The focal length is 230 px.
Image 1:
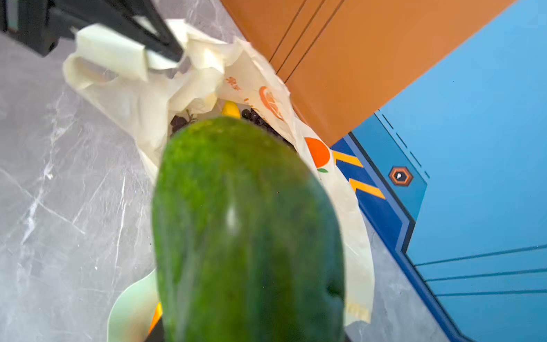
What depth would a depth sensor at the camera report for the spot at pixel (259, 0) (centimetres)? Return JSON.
{"estimate_cm": 60.2}

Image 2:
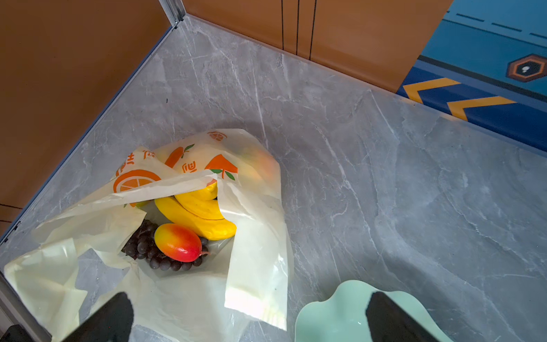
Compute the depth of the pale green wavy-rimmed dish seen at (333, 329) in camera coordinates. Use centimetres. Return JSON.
{"estimate_cm": 36.6}

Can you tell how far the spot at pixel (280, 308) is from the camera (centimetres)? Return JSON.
{"estimate_cm": 17.4}

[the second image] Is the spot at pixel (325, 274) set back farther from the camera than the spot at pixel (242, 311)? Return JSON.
{"estimate": true}

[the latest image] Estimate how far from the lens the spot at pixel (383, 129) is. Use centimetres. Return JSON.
{"estimate_cm": 47.8}

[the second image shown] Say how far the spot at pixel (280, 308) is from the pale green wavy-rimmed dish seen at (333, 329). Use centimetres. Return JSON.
{"estimate_cm": 24.7}

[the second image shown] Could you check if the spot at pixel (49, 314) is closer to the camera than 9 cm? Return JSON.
{"estimate": false}

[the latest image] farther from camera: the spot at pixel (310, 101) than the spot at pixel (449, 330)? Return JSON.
{"estimate": true}

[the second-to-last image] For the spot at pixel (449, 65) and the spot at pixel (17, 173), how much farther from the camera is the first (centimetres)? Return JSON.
{"estimate_cm": 13.2}

